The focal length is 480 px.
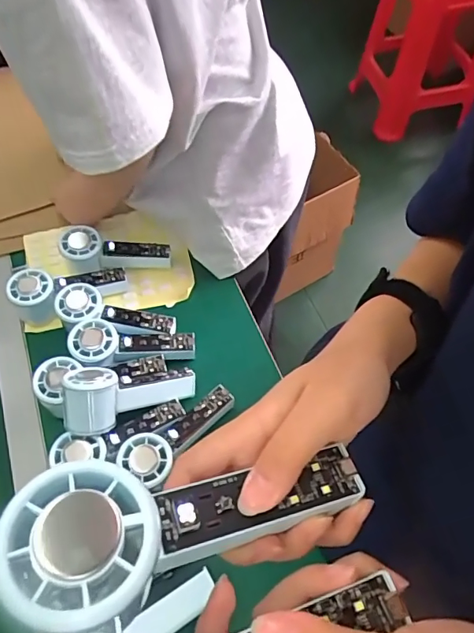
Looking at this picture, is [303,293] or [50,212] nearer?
[50,212]

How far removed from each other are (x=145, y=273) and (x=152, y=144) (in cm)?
29.2

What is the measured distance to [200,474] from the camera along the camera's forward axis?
226mm

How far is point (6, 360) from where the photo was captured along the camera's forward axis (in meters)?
0.619

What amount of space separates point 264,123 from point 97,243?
264mm

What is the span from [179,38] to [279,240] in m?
0.292

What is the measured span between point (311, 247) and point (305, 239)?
0.052 meters

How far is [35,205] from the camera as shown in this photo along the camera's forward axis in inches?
28.45

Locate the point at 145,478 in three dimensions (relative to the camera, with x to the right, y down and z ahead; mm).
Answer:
(-92, 162, 484)

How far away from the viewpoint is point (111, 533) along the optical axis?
175 millimetres

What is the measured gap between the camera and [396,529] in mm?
254

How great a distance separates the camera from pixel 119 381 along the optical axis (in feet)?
1.734

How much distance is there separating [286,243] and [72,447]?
1.311ft

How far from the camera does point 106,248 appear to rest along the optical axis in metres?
0.646

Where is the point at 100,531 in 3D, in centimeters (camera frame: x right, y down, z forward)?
(-4.9, 7.7, 17.4)

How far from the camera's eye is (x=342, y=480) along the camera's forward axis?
221 millimetres

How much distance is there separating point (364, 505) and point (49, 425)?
0.440m

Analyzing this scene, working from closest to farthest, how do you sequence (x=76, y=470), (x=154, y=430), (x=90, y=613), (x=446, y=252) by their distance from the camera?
(x=90, y=613), (x=76, y=470), (x=446, y=252), (x=154, y=430)

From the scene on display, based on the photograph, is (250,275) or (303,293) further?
(303,293)

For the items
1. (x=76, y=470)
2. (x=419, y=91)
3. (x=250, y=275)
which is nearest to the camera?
(x=76, y=470)

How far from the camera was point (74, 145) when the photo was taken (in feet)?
1.321

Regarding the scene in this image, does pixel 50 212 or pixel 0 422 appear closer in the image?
pixel 0 422

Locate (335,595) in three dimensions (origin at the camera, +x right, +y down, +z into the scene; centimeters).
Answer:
(3.9, 11.0, 19.2)
